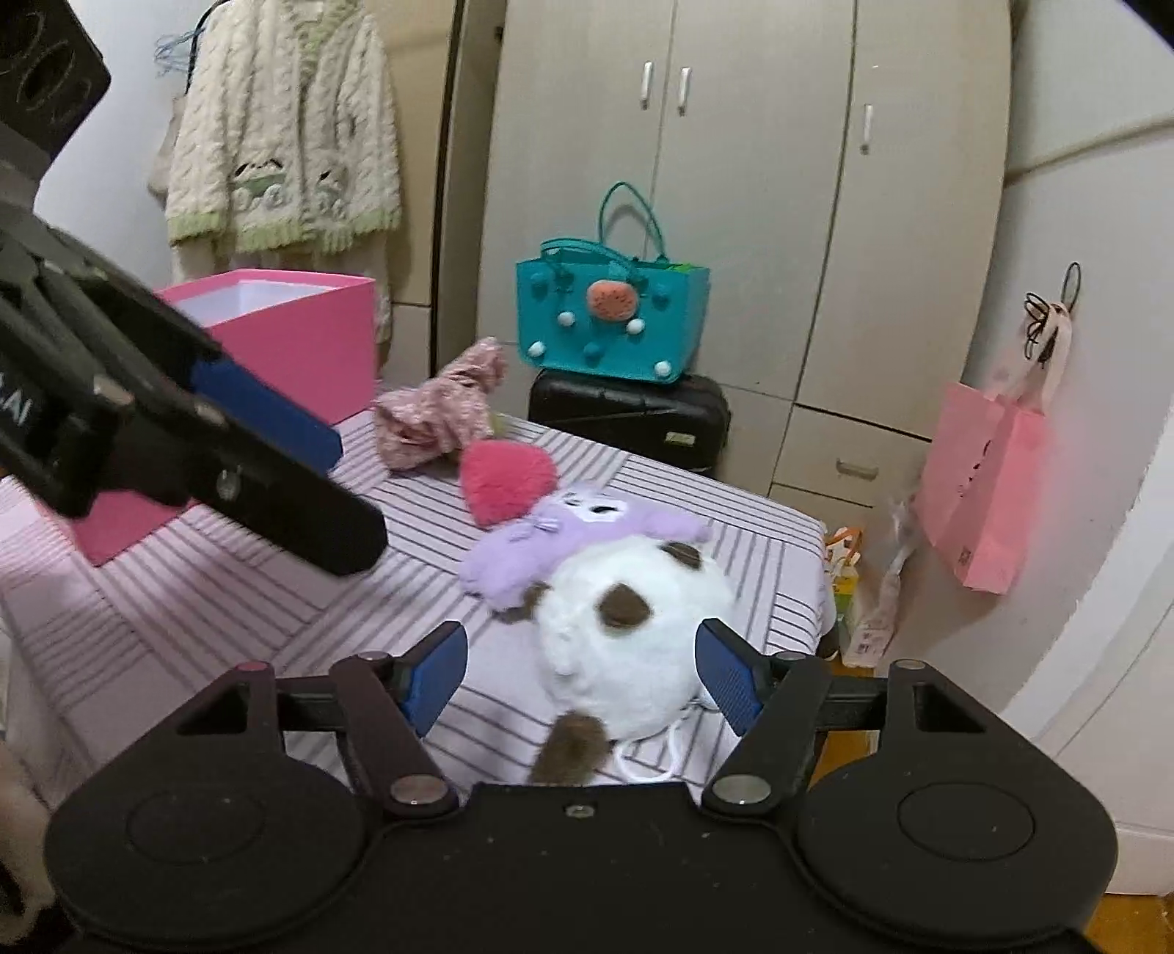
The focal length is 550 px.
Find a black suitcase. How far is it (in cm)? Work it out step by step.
Position in the image: (679, 425)
Edge pixels: (539, 374), (727, 433)
Size in the image = √((727 - 539)² + (433 - 374)²) = 197 px
Actual size ≈ 35.2 cm
Distance from the camera = focal length × actual size / size in the image = 550 × 35.2 / 197 = 98.3 cm
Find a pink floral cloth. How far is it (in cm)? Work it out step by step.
Position in the image: (425, 422)
Edge pixels: (429, 380), (465, 446)
Size in the image = √((465 - 429)² + (446 - 380)²) = 75 px
Actual size ≈ 4.7 cm
Distance from the camera = focal length × actual size / size in the image = 550 × 4.7 / 75 = 34.5 cm
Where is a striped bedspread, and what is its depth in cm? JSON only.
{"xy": [161, 634], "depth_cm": 20.2}
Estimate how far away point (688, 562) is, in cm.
19.6
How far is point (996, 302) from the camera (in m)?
0.792
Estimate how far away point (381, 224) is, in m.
1.066
